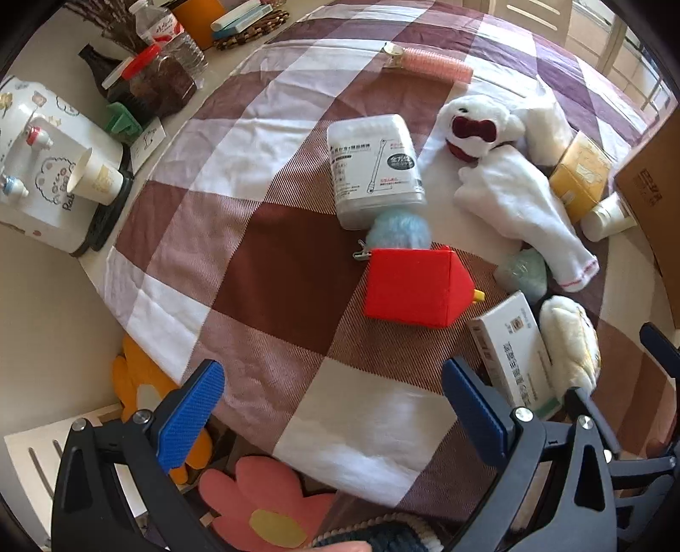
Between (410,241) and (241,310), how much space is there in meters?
0.14

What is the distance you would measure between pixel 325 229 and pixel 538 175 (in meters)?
0.18

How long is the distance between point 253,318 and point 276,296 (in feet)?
0.08

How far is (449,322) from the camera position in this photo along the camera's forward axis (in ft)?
0.41

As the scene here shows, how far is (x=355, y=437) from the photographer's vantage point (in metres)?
0.17

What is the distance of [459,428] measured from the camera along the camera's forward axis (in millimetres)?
153

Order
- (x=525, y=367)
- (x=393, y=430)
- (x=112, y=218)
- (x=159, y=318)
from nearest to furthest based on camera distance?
(x=525, y=367) → (x=393, y=430) → (x=159, y=318) → (x=112, y=218)

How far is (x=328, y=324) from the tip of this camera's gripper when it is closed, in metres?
0.06

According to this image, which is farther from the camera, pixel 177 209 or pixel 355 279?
pixel 177 209

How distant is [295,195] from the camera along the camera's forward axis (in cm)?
21.0

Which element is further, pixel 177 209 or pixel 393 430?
pixel 177 209

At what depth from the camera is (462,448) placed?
14.9cm

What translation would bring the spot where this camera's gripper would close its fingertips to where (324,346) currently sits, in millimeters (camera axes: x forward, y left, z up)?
(53, 7, -10)

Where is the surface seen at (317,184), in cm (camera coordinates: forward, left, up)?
(20.8, 1.4, 8.3)

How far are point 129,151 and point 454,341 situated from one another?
502mm

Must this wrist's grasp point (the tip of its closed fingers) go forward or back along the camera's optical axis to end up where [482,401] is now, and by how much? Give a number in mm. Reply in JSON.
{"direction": "back", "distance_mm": 57}

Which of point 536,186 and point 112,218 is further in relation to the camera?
point 112,218

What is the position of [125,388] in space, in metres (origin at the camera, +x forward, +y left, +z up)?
(0.573, 0.649, -0.324)

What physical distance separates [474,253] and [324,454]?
0.19m

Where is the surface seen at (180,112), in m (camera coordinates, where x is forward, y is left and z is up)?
(0.282, 0.232, 0.259)

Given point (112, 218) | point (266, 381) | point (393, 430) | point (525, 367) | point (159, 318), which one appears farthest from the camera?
point (112, 218)

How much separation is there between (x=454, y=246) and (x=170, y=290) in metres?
0.25

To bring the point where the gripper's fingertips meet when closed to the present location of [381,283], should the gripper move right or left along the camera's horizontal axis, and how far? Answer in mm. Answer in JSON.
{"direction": "right", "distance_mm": 25}

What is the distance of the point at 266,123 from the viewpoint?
9.27 inches

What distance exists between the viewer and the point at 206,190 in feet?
0.76

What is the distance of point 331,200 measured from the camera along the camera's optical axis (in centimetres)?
20.3

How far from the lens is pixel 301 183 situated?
0.693 feet
